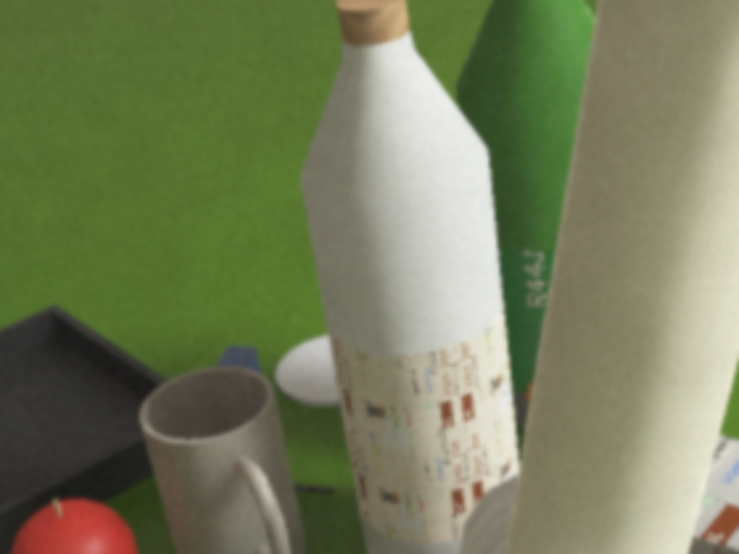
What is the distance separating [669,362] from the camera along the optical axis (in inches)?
16.58

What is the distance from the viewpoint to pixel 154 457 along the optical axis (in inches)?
28.10

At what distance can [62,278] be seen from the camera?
111.4 cm

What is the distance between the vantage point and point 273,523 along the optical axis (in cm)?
68.2

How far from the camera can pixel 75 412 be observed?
0.926m

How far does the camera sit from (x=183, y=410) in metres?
0.756

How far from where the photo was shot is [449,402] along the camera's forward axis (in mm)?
658

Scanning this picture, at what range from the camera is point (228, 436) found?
693 millimetres
